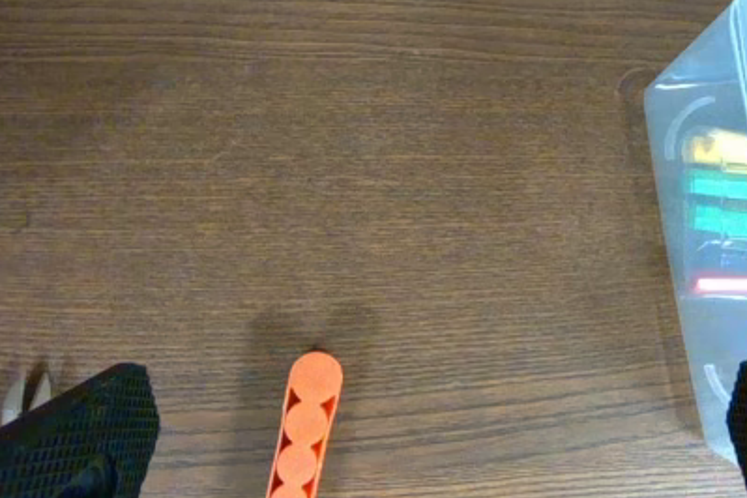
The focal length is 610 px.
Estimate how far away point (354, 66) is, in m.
0.270
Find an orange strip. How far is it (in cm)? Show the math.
Position in the image: (315, 380)
Edge pixels: (282, 431), (328, 439)
Size in pixels = √((328 - 282)² + (439 - 431)²) = 47 px
Real size ≈ 1.6 cm
Depth = focal length · real size / size in pixels = 610 · 1.6 / 47 = 20.8 cm
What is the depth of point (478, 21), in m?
0.281
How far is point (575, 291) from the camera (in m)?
0.260
